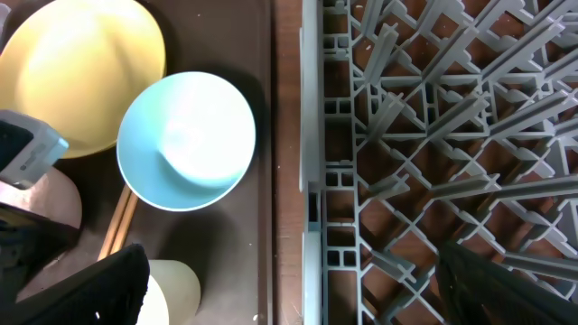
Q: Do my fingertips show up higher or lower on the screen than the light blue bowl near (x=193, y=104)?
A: lower
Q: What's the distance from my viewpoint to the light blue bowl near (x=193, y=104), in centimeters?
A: around 27.8 cm
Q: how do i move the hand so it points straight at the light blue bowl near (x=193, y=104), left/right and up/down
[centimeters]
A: 8.9 cm left and 0.5 cm up
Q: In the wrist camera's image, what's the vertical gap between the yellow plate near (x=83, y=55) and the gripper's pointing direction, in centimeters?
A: 4.5 cm up
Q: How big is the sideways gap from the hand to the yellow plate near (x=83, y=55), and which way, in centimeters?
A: 22.4 cm left
